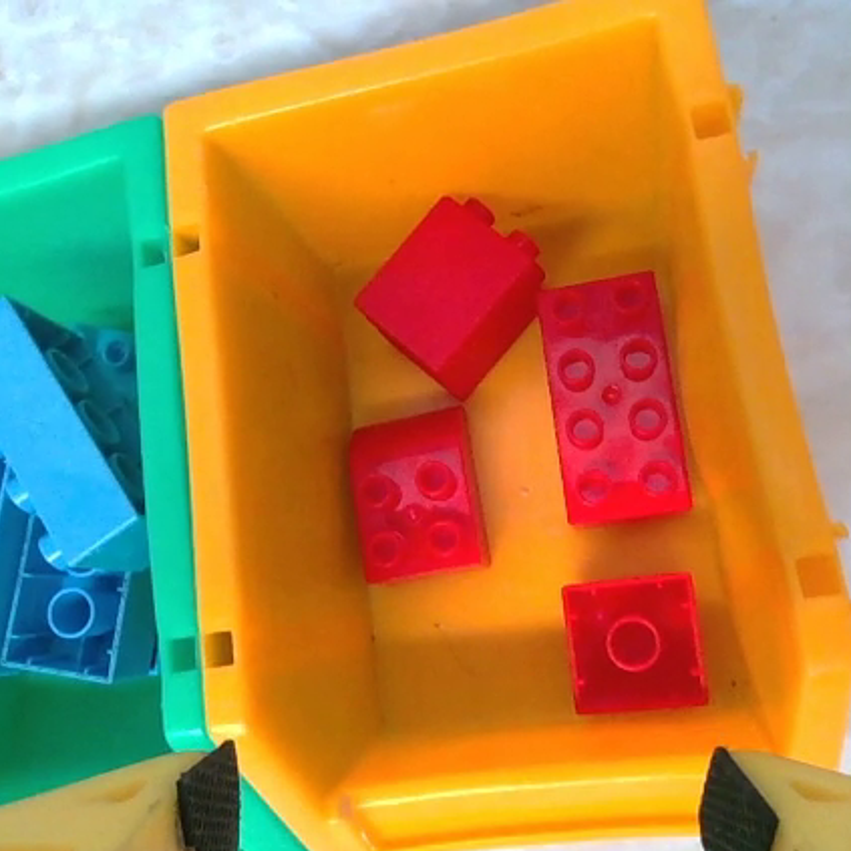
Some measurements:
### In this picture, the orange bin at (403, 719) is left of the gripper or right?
left

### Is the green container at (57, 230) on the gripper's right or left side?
left

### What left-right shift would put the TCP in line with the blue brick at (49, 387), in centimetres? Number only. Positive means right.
-9.3

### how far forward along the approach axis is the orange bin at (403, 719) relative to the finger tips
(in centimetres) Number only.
10.7

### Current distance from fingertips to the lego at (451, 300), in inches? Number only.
5.5

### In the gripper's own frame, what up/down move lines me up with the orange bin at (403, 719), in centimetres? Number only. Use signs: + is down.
8.4

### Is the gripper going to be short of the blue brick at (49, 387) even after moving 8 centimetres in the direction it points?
yes

